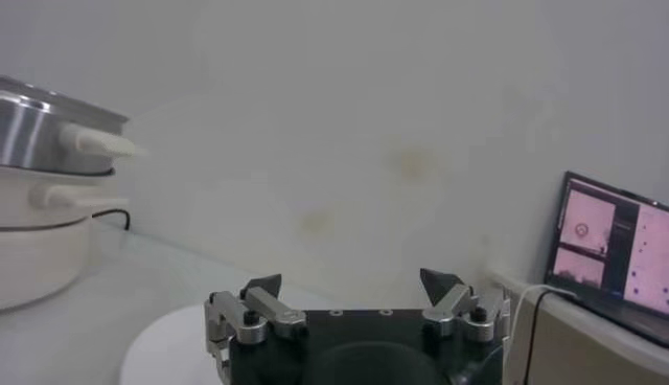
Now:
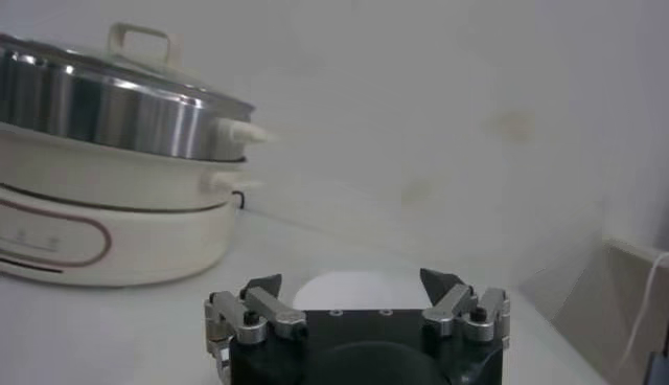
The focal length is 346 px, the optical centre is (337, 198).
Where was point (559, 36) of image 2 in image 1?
[450, 86]
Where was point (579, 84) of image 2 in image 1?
[466, 130]
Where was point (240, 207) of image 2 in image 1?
[125, 228]
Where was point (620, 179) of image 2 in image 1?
[498, 218]
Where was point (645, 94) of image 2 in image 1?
[517, 145]
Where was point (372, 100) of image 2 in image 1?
[277, 126]
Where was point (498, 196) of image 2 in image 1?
[394, 229]
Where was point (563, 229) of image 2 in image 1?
[451, 263]
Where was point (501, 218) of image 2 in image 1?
[396, 250]
